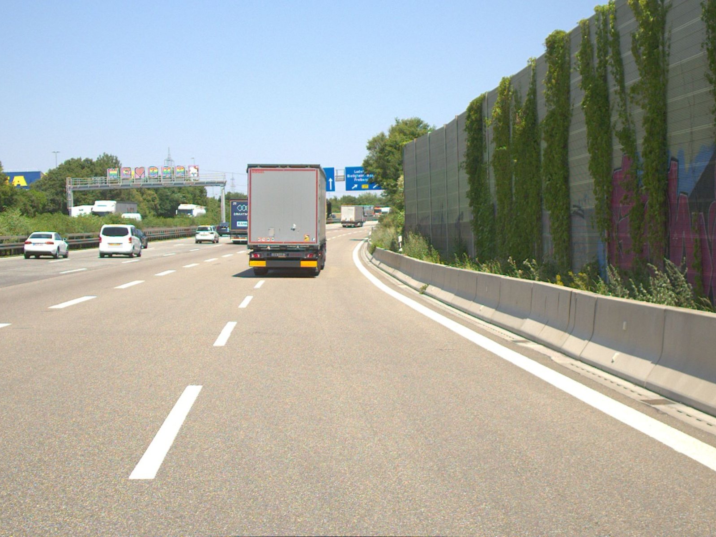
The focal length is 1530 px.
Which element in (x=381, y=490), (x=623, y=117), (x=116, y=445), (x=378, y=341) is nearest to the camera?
(x=381, y=490)

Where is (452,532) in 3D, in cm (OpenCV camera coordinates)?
(50, 138, 807)

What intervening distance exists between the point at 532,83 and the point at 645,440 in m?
26.6

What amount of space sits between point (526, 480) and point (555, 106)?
25338mm

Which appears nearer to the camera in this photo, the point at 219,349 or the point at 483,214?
the point at 219,349

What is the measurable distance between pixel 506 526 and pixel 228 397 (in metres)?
6.91

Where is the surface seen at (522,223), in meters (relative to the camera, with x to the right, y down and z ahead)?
(4.18, -1.13, 38.90)

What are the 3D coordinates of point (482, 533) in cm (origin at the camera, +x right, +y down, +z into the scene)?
(65, 137, 803)

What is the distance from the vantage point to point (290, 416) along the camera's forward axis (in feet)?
43.7

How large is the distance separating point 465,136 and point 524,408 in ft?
131

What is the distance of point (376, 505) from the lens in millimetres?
8849

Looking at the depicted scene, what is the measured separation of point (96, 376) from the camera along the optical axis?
1683 cm

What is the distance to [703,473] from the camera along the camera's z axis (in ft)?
33.2

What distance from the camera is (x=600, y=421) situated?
12.9 meters

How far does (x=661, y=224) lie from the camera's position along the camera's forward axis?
2362 cm

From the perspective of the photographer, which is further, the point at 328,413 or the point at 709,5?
the point at 709,5

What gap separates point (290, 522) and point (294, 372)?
9.37 m

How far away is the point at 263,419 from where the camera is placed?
42.4 feet

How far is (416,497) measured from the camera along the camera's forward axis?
9.06m

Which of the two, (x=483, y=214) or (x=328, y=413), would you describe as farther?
(x=483, y=214)

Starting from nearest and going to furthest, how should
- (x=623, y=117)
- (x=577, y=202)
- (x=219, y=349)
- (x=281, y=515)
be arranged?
(x=281, y=515) < (x=219, y=349) < (x=623, y=117) < (x=577, y=202)

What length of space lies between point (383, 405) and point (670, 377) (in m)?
3.10

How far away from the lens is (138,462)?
10603mm
